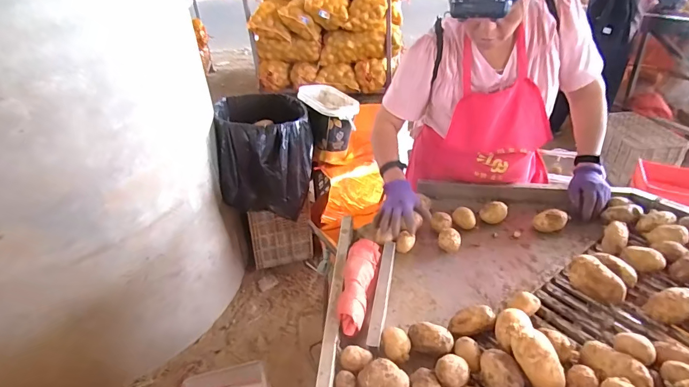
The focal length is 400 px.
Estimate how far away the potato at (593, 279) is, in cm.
81.3
